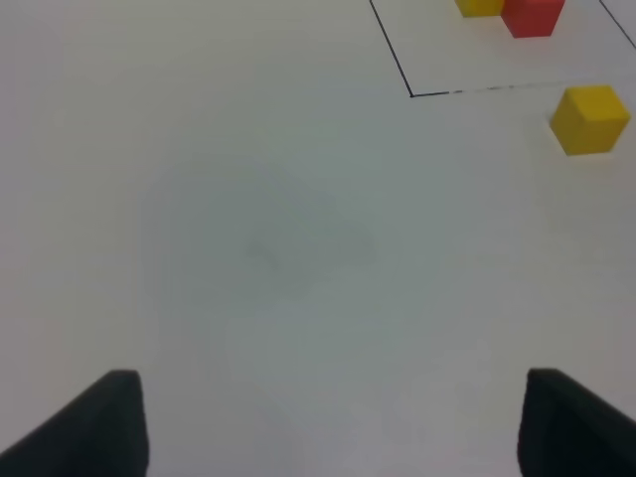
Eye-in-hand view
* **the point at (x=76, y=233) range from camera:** 441 millimeters.
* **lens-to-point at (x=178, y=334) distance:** 394 millimeters.
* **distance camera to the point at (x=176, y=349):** 388 millimeters.
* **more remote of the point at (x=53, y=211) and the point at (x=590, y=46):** The point at (x=590, y=46).
